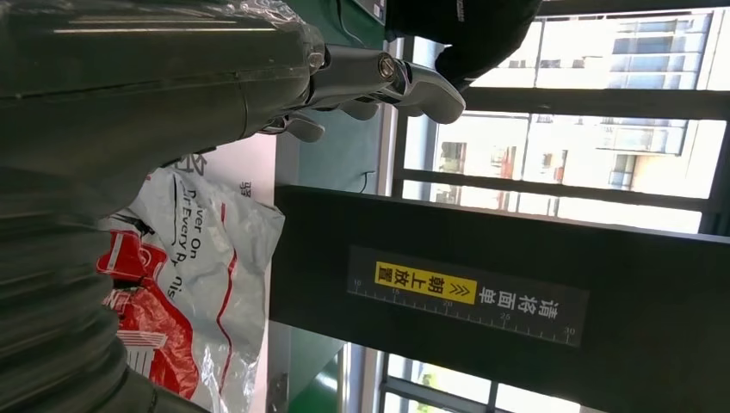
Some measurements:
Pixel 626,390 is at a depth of 29cm.
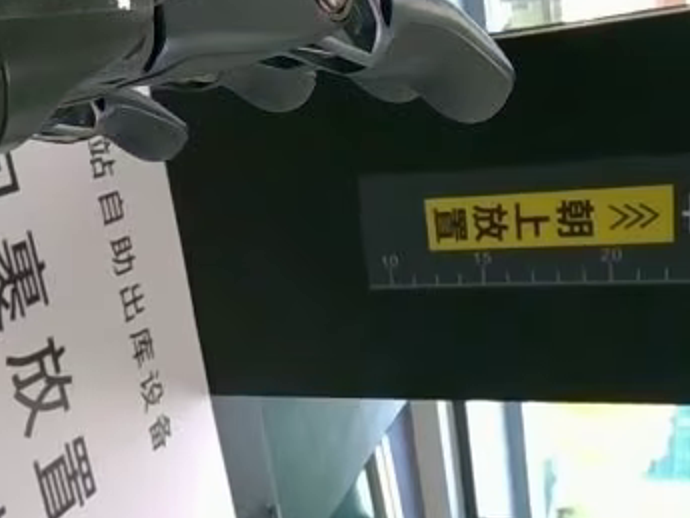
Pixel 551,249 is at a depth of 35cm.
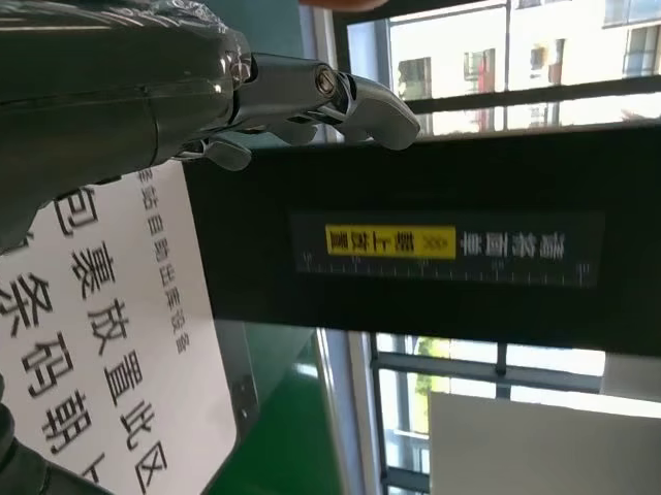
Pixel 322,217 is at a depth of 34cm.
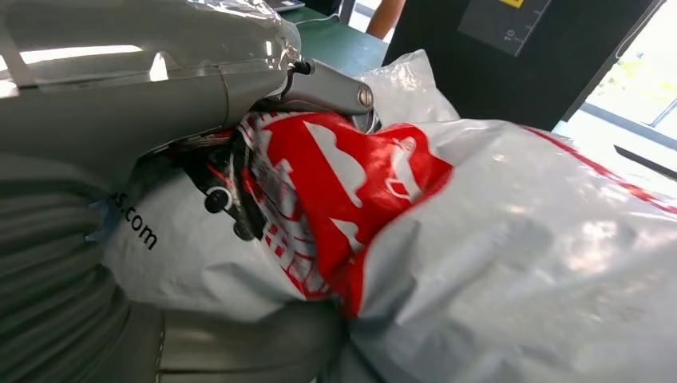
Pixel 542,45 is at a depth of 25cm.
